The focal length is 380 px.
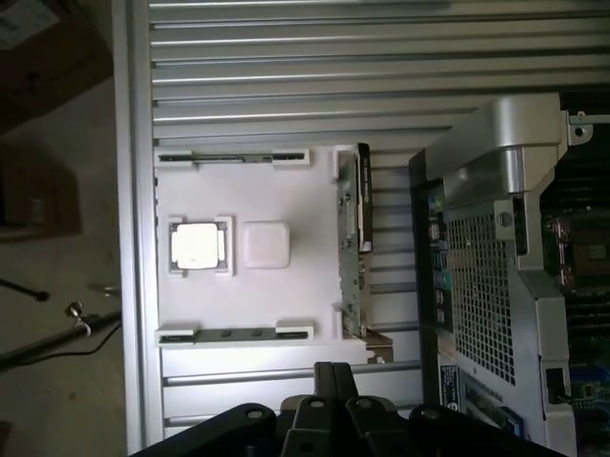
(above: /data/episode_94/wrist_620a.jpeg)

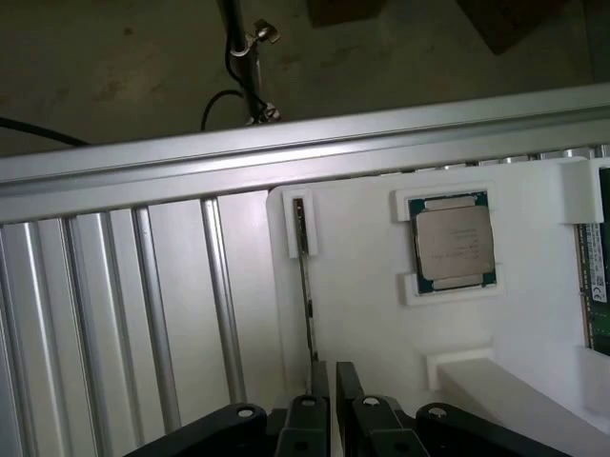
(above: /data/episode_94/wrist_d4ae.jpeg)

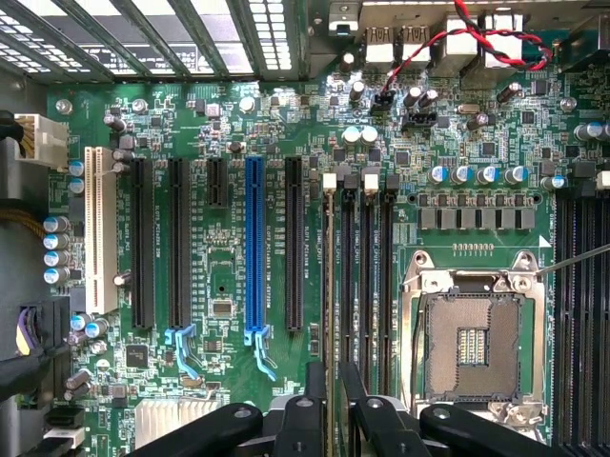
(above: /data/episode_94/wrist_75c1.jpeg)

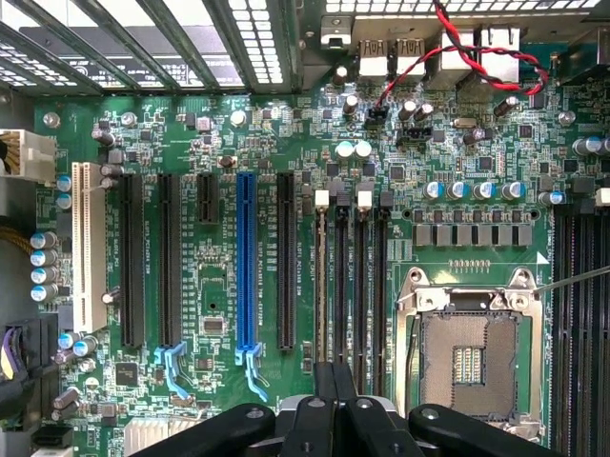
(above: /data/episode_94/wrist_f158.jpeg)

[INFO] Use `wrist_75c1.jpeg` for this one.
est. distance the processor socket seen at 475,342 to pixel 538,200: 8.4 centimetres.
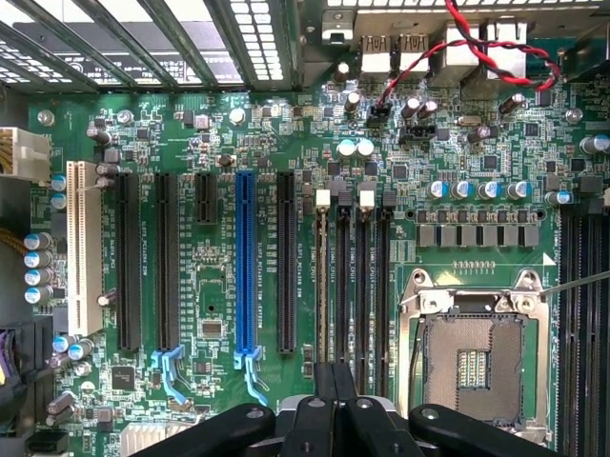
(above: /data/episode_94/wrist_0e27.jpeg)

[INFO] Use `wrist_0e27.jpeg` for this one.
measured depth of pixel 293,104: 19.3 centimetres.
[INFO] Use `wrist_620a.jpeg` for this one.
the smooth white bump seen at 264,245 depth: 22.7 centimetres.
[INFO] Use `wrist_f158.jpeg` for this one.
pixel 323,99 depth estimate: 19.7 centimetres.
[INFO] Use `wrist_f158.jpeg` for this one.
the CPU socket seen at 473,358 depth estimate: 19.6 centimetres.
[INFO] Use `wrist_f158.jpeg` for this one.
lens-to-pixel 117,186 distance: 19.4 centimetres.
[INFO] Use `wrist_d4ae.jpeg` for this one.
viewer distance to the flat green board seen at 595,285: 21.2 centimetres.
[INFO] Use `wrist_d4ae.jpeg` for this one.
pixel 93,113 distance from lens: 104.2 centimetres.
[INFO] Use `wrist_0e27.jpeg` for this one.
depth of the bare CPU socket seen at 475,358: 19.2 centimetres.
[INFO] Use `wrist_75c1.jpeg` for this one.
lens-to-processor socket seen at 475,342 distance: 20.1 centimetres.
